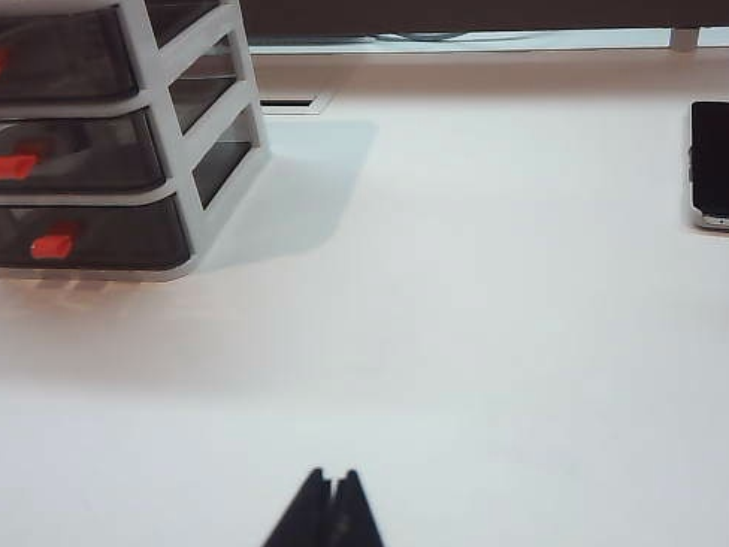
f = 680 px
the drawer at (30, 154) offset left or right of the gripper (inches; use signs: + is right) = -7.3
the drawer at (30, 154) forward separation from the jaw tips along the gripper's pointing direction (inches) = 10.0
